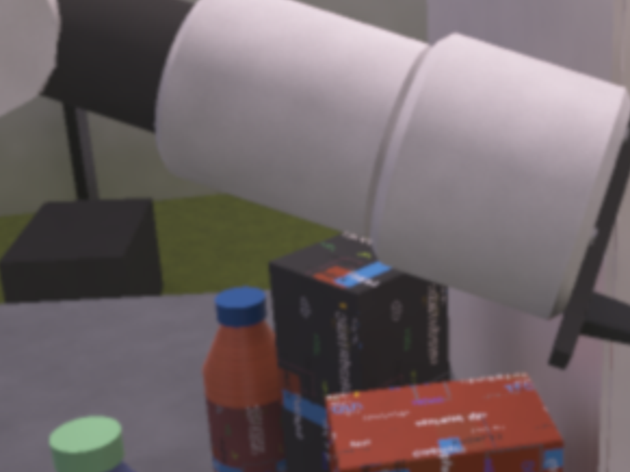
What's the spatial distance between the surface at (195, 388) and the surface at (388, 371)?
Approximately 317 mm.
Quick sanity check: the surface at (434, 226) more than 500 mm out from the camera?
No.
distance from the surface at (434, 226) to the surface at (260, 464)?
Approximately 421 mm.
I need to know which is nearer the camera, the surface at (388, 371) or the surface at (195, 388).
The surface at (388, 371).
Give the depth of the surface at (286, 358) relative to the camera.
Approximately 658 mm.
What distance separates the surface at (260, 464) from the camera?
Approximately 707 mm.
